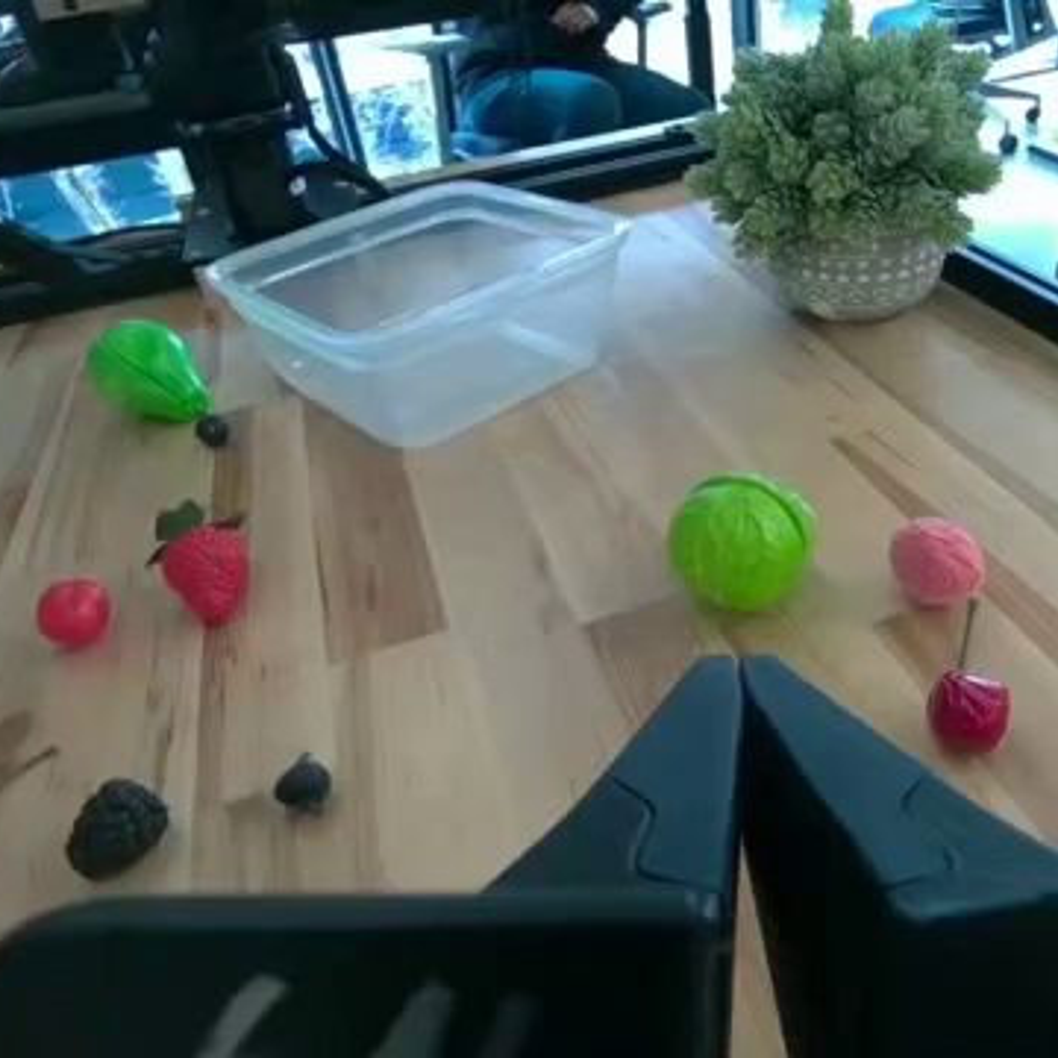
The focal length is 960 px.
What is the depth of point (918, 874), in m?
0.06
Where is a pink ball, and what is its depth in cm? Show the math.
Position in the image: (936, 553)
Edges: (891, 562), (983, 562)
Apparent size = 983 − 891 = 92 px
Real size ≈ 3.0 cm
Distance from the camera = focal length × real size ÷ apparent size = 960 × 3.0 ÷ 92 = 31.3 cm
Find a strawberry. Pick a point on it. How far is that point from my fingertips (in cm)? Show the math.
Where the fingertips would meet: at (745, 696), depth ≈ 10.9 cm
Strawberry: at (204, 548), depth ≈ 35.5 cm
Ahead = object depth − fingertip depth = 35.5 − 10.9 = 24.6 cm
Right of the fingertips ≈ -17.8 cm
Down from the fingertips ≈ -1.3 cm
Distance = √(ahead² + right² + down²) = √(24.6² + (-17.8)² + (-1.3)²) = 30.4 cm
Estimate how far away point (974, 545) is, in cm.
32.3
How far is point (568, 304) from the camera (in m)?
0.47
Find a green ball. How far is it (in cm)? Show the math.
Position in the image: (745, 515)
Edges: (673, 519), (807, 563)
Apparent size = √((807 − 673)² + (563 − 519)²) = 141 px
Real size ≈ 4.8 cm
Distance from the camera = focal length × real size ÷ apparent size = 960 × 4.8 ÷ 141 = 32.7 cm
